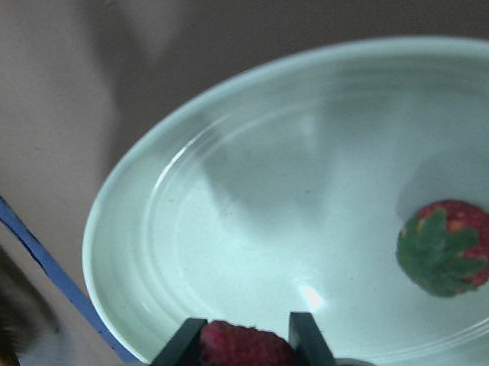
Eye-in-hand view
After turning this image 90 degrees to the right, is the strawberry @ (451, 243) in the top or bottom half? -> bottom
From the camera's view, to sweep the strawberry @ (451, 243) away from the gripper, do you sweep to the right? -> yes
